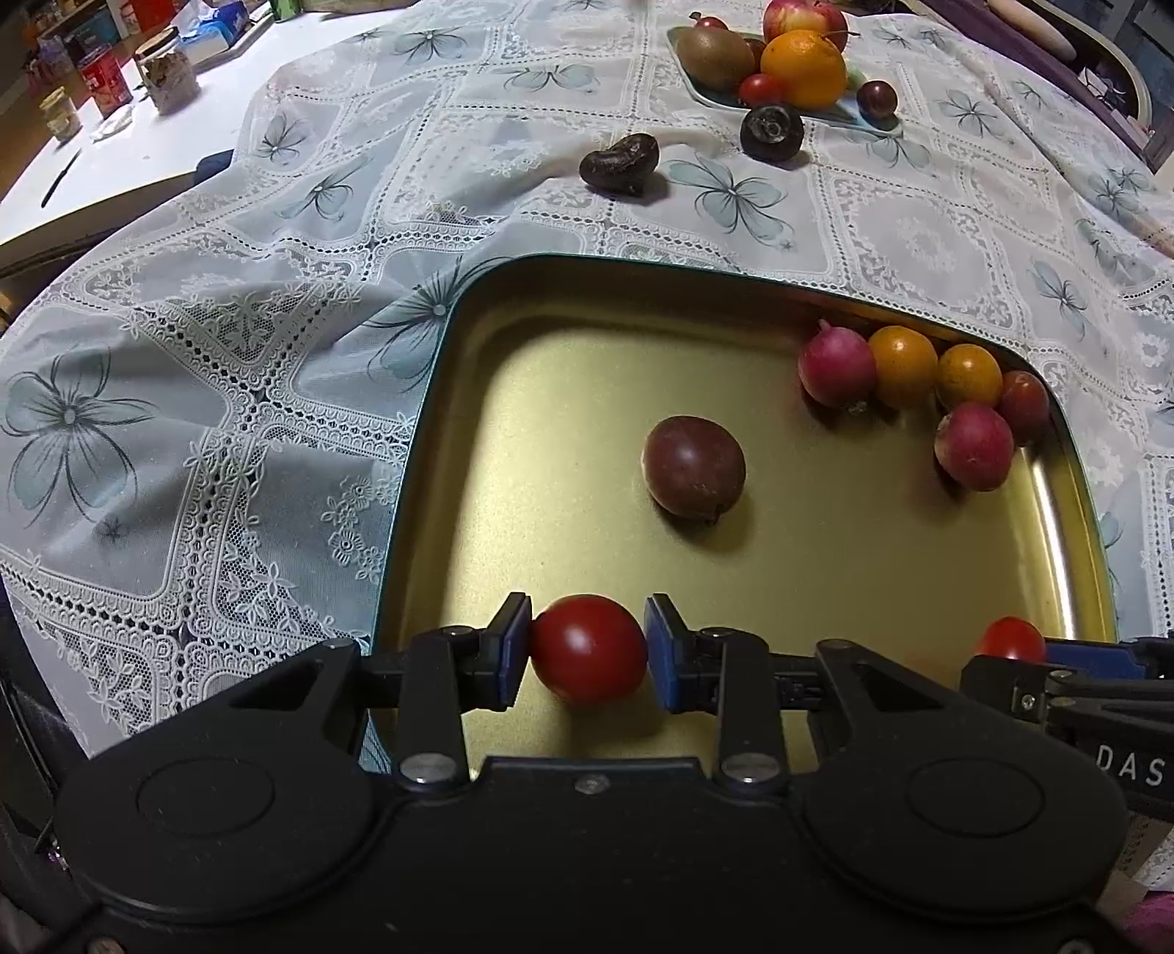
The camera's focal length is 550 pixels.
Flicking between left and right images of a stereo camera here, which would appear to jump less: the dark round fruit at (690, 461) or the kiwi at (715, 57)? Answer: The kiwi.
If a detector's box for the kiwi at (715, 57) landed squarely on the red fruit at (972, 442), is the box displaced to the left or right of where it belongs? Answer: Right.
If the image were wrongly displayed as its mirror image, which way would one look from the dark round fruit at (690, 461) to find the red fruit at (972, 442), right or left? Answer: Left.
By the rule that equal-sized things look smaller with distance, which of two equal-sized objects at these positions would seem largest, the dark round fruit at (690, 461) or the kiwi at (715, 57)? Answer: The dark round fruit.
